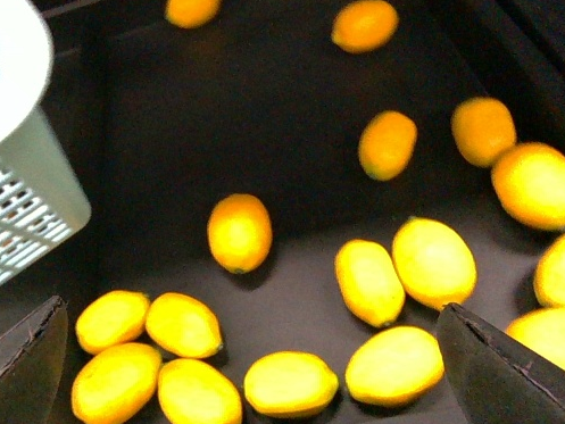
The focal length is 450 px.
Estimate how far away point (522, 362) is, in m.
0.078
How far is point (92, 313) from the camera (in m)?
0.416
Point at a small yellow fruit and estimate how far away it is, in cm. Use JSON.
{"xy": [534, 179], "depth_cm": 37.7}
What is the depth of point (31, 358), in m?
0.081
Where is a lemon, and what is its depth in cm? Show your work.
Pixel: (398, 364)
Edge pixels: (382, 332), (404, 405)
Size in the image = √((404 - 382)² + (405 - 332)²) = 76 px
Physical size ≈ 5.3 cm
Distance from the camera = focal length × physical size / size in the image = 450 × 5.3 / 76 = 31.4 cm
